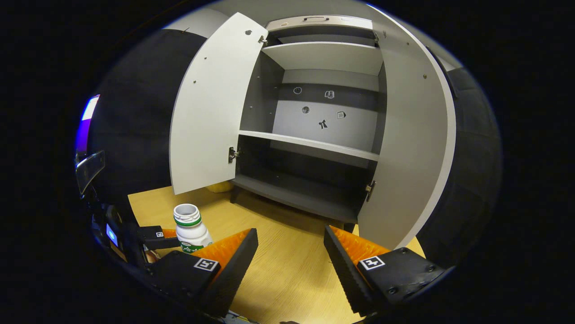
- camera distance difference pixel (x=329, y=186) vs pixel (x=239, y=183): 0.11 m
- camera distance difference pixel (x=345, y=89) vs pixel (x=222, y=150): 0.09 m
- camera distance difference pixel (x=311, y=147) vs pixel (x=216, y=117): 0.27 m
- pixel (x=304, y=82) range from camera: 0.60 m
- est. distance pixel (x=239, y=183) to pixel (x=304, y=82): 0.61 m
- pixel (x=222, y=150) distance from pixel (x=311, y=147): 0.39 m
